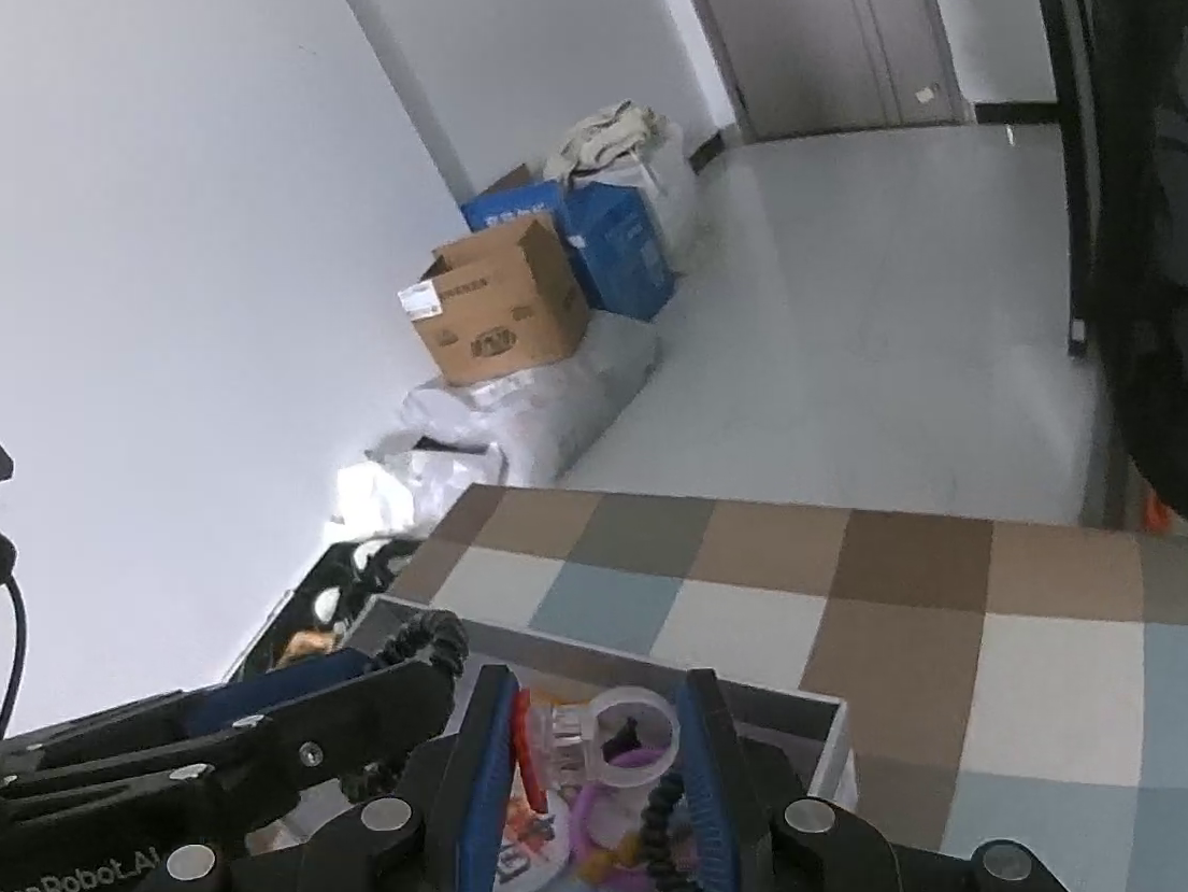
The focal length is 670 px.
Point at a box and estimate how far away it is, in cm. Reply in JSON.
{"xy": [502, 303], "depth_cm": 105.7}
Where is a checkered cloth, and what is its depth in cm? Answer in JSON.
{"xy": [1129, 707], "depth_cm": 15.9}
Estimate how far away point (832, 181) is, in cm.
165.4
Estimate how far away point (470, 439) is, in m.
1.145
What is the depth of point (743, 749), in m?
0.094
